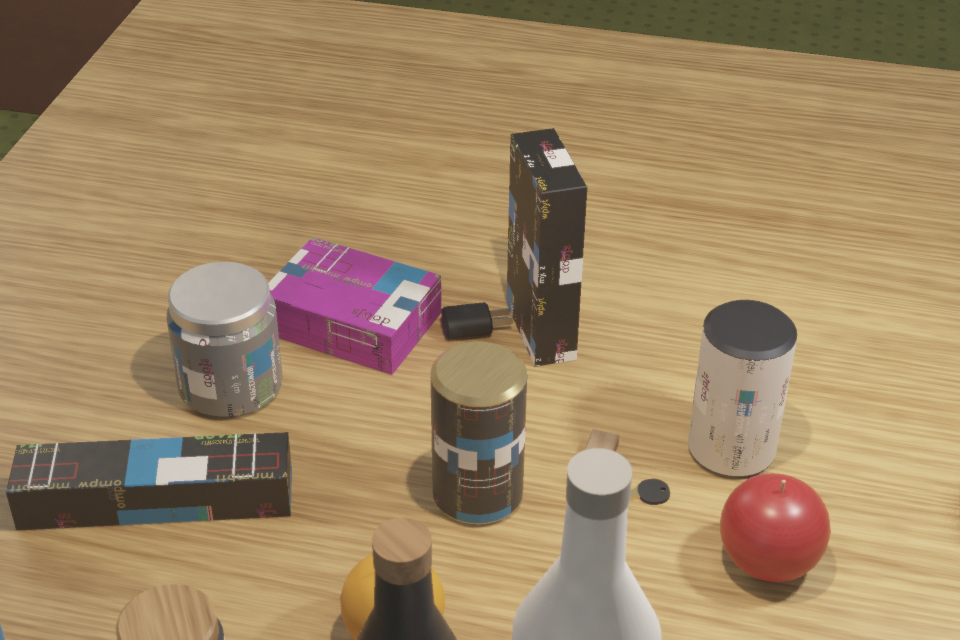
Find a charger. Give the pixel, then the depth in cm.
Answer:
(471, 320), 122.5 cm

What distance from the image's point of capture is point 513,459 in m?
1.045

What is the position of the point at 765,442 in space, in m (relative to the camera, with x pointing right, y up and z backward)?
(0.208, -0.089, -1.093)

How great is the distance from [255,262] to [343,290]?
0.432 ft

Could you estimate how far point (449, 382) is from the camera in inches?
39.78

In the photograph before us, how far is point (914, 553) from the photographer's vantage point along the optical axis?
3.469ft

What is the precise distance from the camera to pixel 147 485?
1.049m

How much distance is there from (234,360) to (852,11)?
2511 millimetres

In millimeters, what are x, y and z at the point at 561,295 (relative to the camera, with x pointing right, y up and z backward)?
(63, 19, -1169)

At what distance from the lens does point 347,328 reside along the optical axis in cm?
119.0

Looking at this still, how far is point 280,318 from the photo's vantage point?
1219 mm

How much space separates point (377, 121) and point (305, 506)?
0.527 meters

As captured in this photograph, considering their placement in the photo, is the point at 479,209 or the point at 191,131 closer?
the point at 479,209

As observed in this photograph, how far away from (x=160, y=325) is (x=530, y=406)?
0.319 m

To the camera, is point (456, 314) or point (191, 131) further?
point (191, 131)

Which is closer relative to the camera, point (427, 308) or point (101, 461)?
point (101, 461)

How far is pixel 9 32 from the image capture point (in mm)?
2841

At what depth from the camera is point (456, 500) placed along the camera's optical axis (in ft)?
3.478
